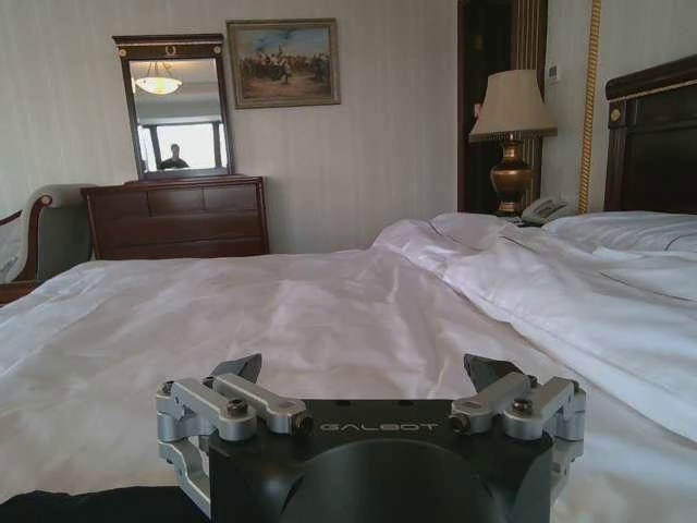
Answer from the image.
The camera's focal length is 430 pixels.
Checking: how far is point (48, 269) from my camera right now (m)? No need to be exact. -> 2.6
How much larger is the depth of point (361, 62) than that of point (577, 351) (m)? No need to be exact. -> 2.7
For this image, is the camera closer to point (657, 315) or not, when compared with point (350, 183)? -> Yep.
